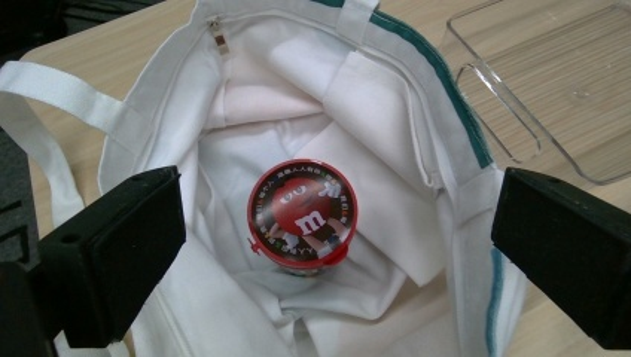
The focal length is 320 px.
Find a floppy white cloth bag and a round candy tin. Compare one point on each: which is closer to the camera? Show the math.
Floppy white cloth bag: pixel (286, 79), depth: about 28.5 cm
Round candy tin: pixel (302, 204), depth: about 18.6 cm
Comparison: 18.6 < 28.5
Closer to the camera: round candy tin
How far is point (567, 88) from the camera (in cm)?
31.1
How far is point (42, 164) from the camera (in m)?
0.282
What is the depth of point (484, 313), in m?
0.142
